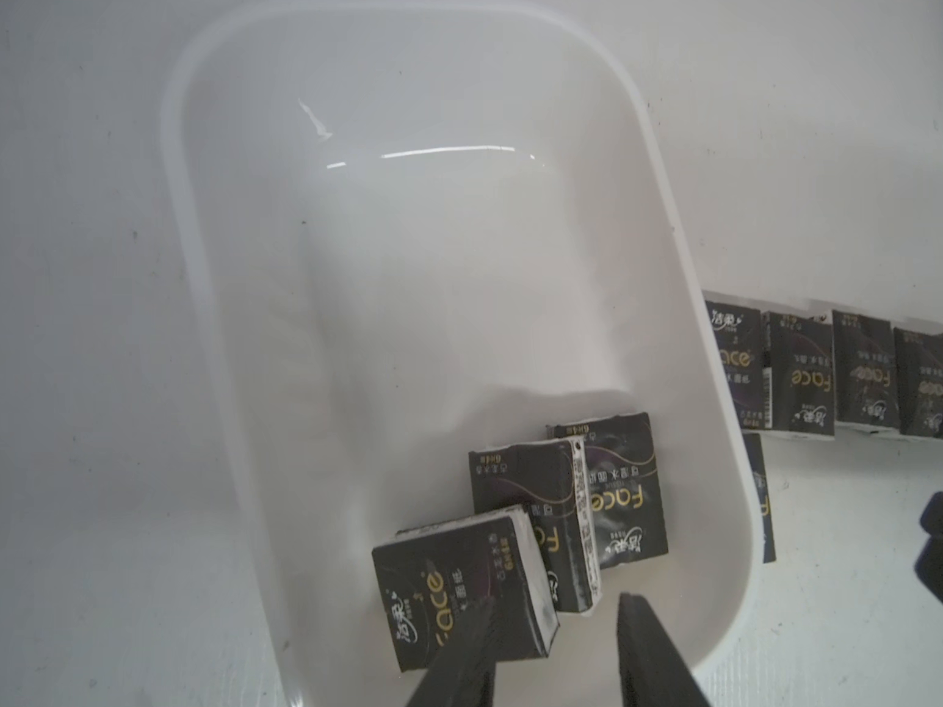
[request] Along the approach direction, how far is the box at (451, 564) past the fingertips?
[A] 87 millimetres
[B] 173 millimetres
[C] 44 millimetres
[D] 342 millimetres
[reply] C
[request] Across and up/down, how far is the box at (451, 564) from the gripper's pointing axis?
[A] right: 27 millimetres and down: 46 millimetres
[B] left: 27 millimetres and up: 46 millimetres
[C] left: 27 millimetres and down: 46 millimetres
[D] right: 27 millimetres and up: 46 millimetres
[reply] C
